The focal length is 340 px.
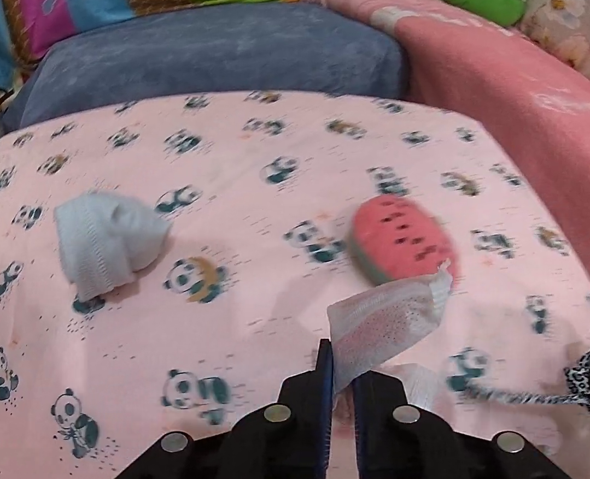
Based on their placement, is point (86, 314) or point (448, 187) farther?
point (448, 187)

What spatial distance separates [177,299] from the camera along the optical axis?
0.603ft

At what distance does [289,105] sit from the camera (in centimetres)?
33.1

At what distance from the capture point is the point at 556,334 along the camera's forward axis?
0.178 metres

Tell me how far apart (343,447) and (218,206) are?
171 millimetres

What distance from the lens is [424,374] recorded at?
16.1cm

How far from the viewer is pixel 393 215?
0.188 m

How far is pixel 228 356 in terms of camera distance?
165mm

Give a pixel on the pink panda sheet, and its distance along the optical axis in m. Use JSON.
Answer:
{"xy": [243, 343], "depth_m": 0.170}

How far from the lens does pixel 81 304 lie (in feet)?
0.574

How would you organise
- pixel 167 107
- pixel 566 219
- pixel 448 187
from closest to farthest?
pixel 448 187, pixel 167 107, pixel 566 219

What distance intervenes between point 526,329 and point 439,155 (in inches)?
7.31

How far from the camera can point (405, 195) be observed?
0.830 feet

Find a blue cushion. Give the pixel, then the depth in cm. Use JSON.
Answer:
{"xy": [215, 59], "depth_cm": 45.9}

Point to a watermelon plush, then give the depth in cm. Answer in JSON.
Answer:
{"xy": [401, 239], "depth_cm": 17.9}

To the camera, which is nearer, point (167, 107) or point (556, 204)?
point (167, 107)

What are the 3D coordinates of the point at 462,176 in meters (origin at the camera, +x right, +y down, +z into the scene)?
(0.152, -0.061, 0.280)

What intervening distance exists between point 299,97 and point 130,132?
7.14 inches

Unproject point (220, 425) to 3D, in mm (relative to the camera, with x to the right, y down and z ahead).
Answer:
(-39, 88, 141)

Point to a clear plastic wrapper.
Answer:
(388, 318)

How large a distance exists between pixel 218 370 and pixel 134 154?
205 mm

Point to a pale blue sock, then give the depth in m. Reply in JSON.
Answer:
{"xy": [104, 245], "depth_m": 0.157}
